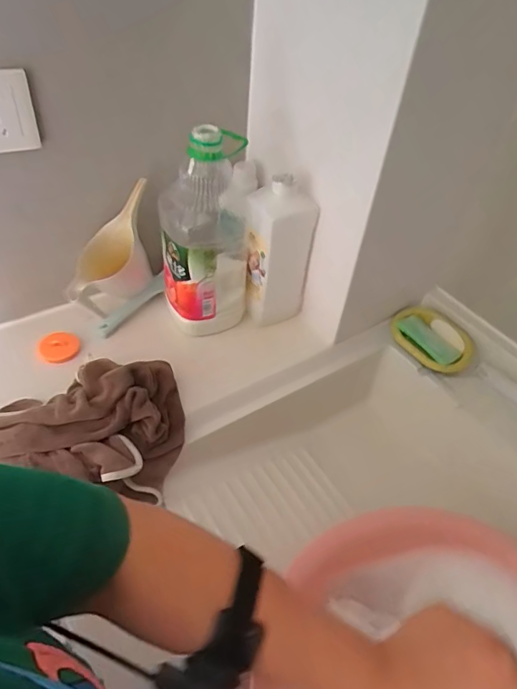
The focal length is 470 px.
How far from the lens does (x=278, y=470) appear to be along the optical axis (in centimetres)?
65.4

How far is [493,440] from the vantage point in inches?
26.27

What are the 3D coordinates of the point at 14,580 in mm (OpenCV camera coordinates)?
(-137, 133, 261)

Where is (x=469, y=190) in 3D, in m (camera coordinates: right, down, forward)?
(0.281, -0.206, 0.620)

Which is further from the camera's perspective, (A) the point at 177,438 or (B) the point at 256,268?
(B) the point at 256,268

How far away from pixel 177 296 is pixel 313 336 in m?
0.216

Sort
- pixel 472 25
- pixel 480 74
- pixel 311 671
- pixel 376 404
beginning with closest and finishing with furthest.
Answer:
pixel 311 671, pixel 472 25, pixel 480 74, pixel 376 404

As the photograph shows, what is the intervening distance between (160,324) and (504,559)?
0.523 m

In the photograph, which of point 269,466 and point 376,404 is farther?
point 376,404

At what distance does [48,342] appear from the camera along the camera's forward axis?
0.664 metres

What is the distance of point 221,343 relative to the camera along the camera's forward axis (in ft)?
2.333

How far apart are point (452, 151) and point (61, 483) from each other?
55.8cm

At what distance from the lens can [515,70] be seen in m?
0.544

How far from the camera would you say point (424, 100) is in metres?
0.497

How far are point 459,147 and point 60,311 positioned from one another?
0.597 meters

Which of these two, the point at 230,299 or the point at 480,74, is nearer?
the point at 480,74

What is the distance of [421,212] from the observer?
611 mm

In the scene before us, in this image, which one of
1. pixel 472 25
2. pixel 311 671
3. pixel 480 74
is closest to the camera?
pixel 311 671

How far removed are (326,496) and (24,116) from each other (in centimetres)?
64.4

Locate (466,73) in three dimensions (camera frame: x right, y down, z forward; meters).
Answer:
(0.228, -0.297, 0.510)

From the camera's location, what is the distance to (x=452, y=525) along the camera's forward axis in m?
0.509

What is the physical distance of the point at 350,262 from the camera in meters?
0.630
